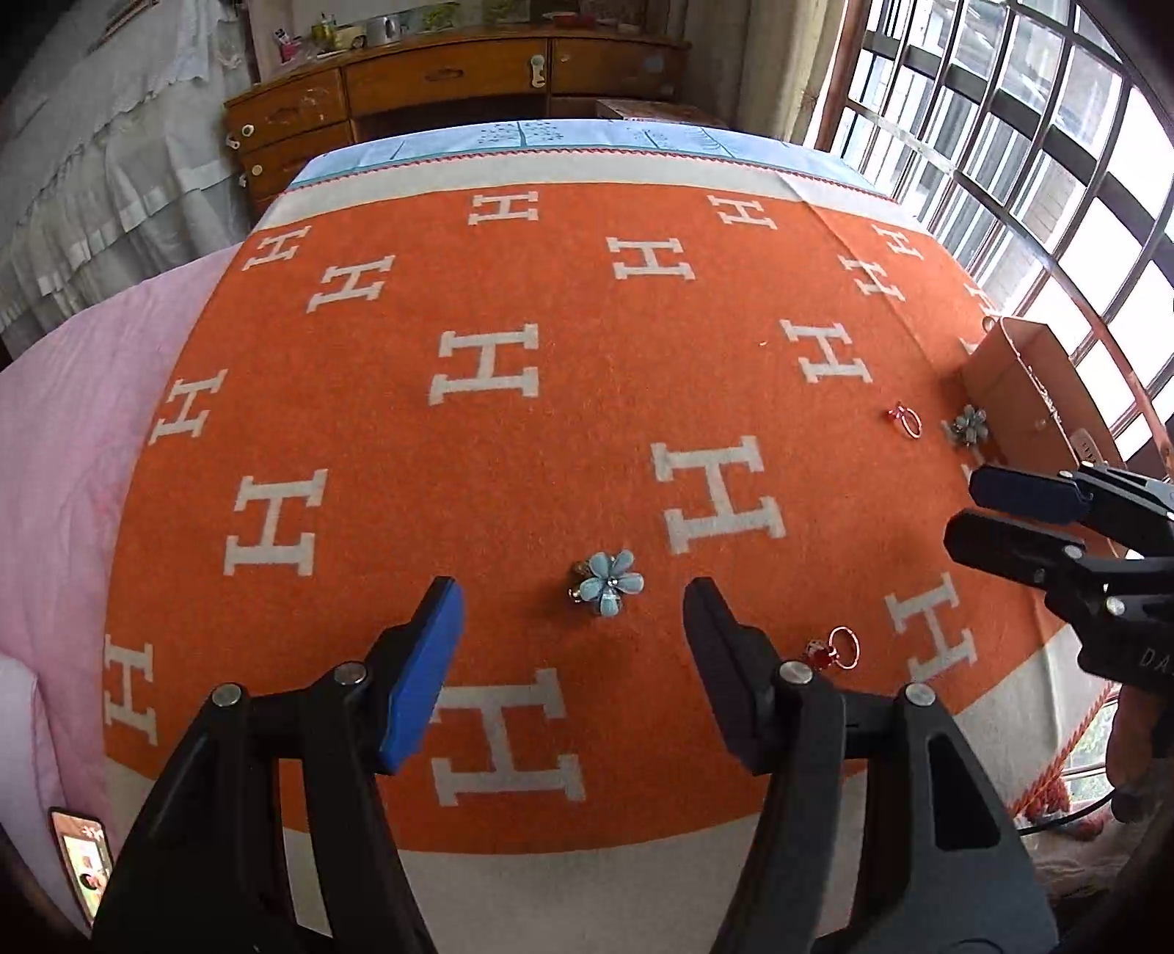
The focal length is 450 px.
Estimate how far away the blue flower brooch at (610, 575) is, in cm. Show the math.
Real span ≈ 2.2 cm
Edge pixels: (582, 603), (633, 554)
Span in the image = √((633 - 582)² + (603 - 554)²) = 71 px
Depth = focal length · real span / span in the image = 450 · 2.2 / 71 = 13.9 cm
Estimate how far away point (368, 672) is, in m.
0.075
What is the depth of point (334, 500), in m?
0.157
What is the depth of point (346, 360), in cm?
19.4
